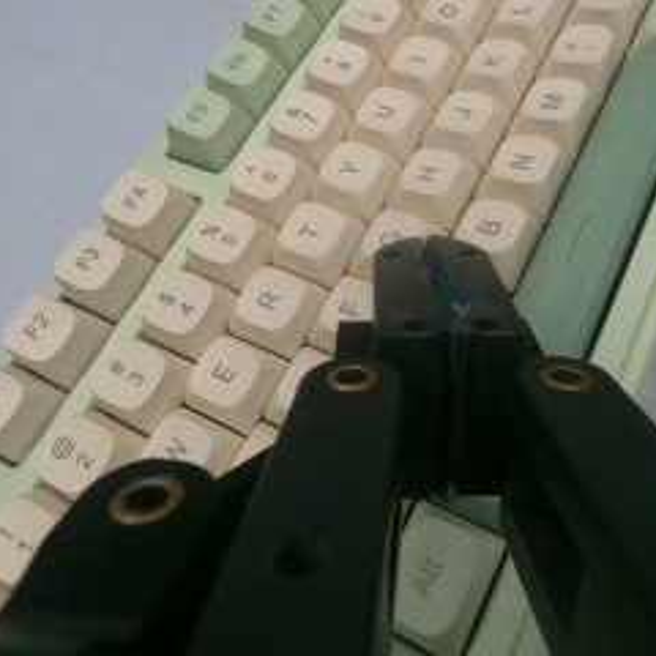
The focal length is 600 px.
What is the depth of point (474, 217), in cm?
13.0
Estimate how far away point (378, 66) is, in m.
0.157
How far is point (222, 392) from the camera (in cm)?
12.3
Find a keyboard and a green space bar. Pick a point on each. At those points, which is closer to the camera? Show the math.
Keyboard: at (507, 124), depth ≈ 14.5 cm
Green space bar: at (597, 220), depth ≈ 12.4 cm
Comparison: 12.4 < 14.5
Closer to the camera: green space bar
